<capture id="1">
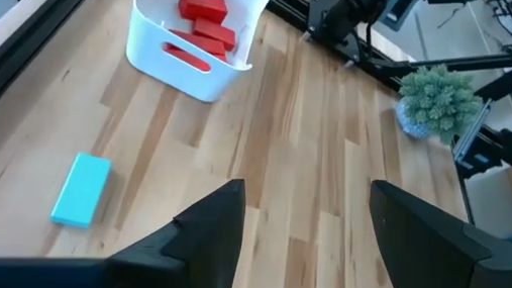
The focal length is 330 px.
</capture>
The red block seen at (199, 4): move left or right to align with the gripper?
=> right
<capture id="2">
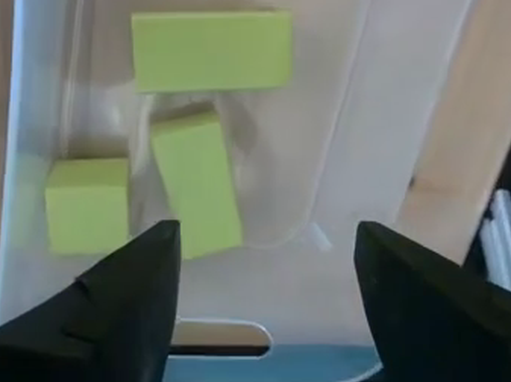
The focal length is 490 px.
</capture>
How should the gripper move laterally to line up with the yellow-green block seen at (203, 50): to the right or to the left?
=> left
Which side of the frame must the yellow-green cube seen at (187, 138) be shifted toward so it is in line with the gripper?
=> right
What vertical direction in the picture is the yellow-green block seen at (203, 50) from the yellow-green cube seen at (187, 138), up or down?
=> up
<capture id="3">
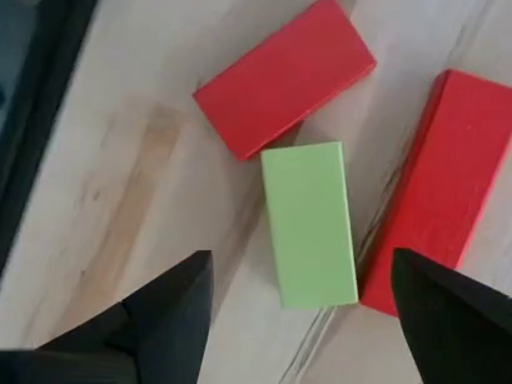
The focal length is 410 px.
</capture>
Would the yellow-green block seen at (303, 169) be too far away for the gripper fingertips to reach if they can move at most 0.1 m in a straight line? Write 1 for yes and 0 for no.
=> 0
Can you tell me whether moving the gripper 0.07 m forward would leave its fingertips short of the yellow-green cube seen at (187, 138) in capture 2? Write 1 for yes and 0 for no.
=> 1
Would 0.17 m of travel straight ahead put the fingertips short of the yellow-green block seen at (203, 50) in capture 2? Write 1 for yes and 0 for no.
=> 0
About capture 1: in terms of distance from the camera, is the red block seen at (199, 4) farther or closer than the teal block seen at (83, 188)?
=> farther
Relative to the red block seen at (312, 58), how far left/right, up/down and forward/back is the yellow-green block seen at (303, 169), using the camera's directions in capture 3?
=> left by 0.003 m, down by 0.040 m, forward by 0.002 m
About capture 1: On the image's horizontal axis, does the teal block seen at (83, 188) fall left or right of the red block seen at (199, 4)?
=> left
